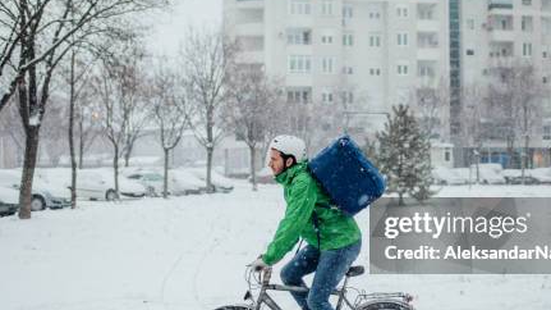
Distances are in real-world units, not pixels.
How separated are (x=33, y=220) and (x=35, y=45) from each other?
526 centimetres

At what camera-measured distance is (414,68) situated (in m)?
68.0

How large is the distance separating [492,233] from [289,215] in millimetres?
6585

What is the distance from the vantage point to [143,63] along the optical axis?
3597 centimetres

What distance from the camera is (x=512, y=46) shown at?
72.6 m

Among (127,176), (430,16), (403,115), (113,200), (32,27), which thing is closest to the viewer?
(32,27)

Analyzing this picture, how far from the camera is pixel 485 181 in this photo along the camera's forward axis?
49722 mm

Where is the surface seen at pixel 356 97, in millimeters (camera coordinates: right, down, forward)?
(8184, -5770, 63624)

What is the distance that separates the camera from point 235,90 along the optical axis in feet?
134

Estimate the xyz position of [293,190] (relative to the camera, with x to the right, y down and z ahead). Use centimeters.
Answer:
(13, 26, 460)

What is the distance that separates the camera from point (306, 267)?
491cm

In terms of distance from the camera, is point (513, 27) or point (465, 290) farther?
point (513, 27)

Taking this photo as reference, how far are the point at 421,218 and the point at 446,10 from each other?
64.8 metres

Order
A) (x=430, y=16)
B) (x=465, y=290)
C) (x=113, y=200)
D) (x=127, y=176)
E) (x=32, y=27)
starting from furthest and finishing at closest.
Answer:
(x=430, y=16) > (x=127, y=176) > (x=113, y=200) > (x=32, y=27) > (x=465, y=290)

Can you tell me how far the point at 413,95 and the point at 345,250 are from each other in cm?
6059

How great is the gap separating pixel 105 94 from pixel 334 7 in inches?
1575

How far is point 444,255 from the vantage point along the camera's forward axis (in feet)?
31.9

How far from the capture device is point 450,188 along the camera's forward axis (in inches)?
1663

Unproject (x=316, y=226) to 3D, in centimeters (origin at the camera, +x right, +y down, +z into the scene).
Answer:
(31, 54, 477)

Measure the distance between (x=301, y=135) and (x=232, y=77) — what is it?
15.9 meters

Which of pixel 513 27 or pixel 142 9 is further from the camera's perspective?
pixel 513 27

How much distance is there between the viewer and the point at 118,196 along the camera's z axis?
30.9 metres

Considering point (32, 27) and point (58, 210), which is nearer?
point (32, 27)
